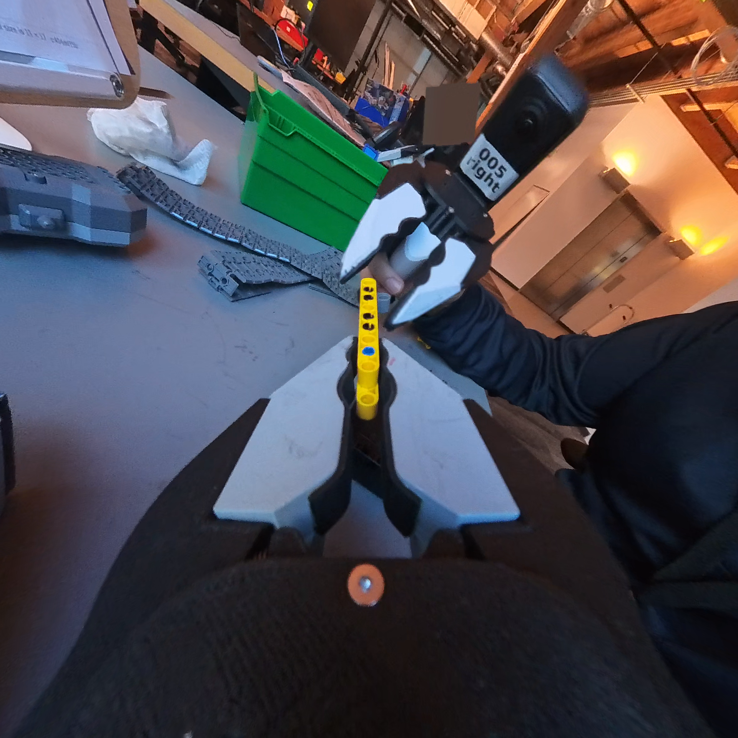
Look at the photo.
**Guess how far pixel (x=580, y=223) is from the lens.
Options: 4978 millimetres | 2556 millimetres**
4978 millimetres

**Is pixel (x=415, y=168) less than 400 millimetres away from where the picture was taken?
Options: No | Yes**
Yes

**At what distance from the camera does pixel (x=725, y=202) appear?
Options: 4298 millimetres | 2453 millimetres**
4298 millimetres

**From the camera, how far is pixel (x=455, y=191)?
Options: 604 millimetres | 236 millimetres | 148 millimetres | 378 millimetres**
236 millimetres

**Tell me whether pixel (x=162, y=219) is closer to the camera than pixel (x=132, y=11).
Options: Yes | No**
Yes

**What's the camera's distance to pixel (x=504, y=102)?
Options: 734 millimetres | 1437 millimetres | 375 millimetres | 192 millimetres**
192 millimetres

